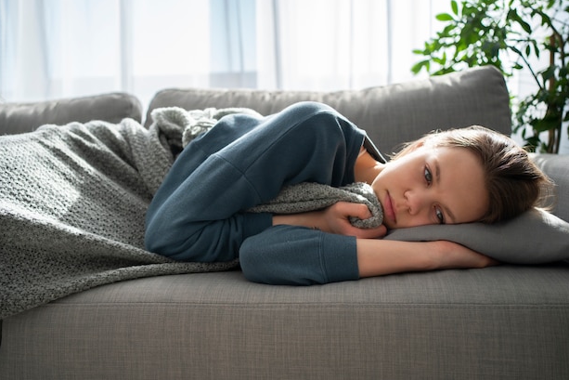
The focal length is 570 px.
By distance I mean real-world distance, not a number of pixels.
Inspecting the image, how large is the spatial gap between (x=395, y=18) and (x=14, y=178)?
1.93m

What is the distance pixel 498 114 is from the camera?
170cm

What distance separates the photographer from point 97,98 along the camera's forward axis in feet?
6.33

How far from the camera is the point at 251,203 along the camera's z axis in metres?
1.23

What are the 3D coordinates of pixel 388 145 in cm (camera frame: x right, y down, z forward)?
(31, -13, 169)

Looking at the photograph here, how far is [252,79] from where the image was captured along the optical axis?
2.74m

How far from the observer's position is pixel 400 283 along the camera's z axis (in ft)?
3.39

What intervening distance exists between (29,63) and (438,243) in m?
2.43

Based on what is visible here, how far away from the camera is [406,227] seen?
1245 mm

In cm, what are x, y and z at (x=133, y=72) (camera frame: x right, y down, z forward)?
(-74, -57, 281)

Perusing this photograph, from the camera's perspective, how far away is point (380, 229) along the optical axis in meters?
1.26

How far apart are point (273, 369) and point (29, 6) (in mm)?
2517

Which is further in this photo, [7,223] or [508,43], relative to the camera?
[508,43]

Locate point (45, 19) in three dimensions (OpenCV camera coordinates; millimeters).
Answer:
(-1173, -840, 2811)

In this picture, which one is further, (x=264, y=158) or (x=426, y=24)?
(x=426, y=24)

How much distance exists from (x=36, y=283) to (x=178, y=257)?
0.94 feet

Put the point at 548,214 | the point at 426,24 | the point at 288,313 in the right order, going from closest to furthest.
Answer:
the point at 288,313, the point at 548,214, the point at 426,24

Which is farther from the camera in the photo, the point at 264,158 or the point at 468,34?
the point at 468,34

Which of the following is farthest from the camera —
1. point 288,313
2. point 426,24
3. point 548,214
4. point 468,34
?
point 426,24

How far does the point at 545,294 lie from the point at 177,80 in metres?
2.19

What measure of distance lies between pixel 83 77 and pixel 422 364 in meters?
2.43

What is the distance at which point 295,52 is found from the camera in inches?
106

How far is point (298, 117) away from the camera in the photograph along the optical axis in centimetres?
123
